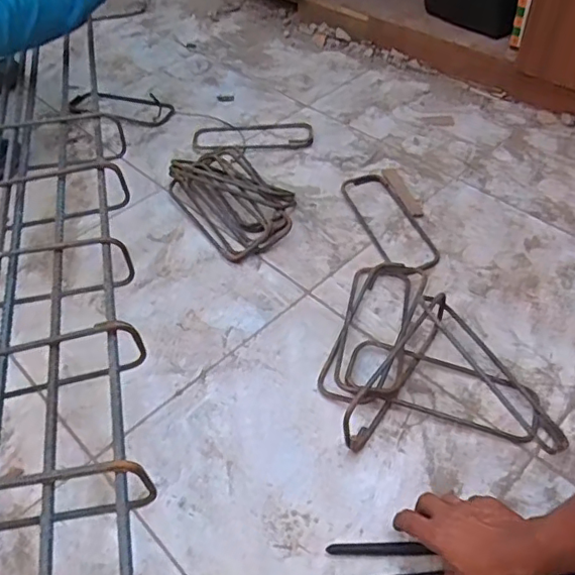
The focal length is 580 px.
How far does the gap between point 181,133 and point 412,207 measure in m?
0.521

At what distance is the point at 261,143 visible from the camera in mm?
1171

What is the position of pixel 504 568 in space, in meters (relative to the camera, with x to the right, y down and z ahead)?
(0.192, 0.248, 0.508)

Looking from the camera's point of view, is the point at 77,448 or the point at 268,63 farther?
the point at 268,63

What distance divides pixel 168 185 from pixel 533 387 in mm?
730

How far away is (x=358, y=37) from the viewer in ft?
4.578

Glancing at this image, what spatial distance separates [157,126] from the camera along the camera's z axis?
1238 mm

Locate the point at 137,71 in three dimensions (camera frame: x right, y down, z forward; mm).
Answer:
(-362, -523, 1392)

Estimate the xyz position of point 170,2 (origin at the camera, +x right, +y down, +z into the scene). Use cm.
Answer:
(-32.5, -79.4, 160.6)

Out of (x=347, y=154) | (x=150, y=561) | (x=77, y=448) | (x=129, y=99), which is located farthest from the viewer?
(x=129, y=99)

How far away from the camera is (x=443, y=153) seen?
113.2 cm

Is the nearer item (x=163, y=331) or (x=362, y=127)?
(x=163, y=331)

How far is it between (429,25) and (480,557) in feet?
3.784

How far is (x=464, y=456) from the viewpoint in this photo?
0.728m

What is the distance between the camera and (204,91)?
4.278ft

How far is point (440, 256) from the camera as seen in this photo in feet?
3.121

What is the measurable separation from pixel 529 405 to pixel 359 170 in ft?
1.796

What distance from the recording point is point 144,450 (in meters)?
0.753

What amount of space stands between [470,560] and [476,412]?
0.254m

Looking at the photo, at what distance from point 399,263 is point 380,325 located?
117mm

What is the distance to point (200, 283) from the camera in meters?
0.942

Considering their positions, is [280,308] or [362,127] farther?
[362,127]

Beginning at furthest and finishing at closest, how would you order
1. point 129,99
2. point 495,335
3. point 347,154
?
point 129,99 > point 347,154 > point 495,335
